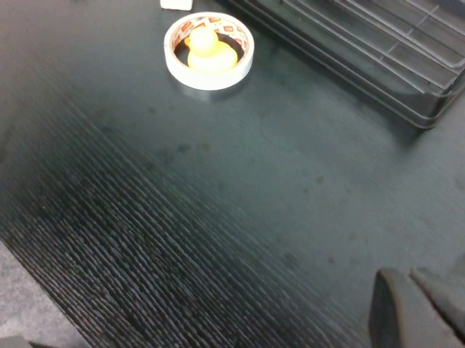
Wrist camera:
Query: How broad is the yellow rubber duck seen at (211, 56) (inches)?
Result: I'd say 1.9 inches.
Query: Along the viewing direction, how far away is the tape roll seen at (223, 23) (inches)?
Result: Close to 18.8 inches.
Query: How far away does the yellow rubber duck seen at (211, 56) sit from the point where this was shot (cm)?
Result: About 43.9 centimeters from the camera.
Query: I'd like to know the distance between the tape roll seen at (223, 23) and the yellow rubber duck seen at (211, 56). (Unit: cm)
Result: Around 6.1 centimeters, point to point.
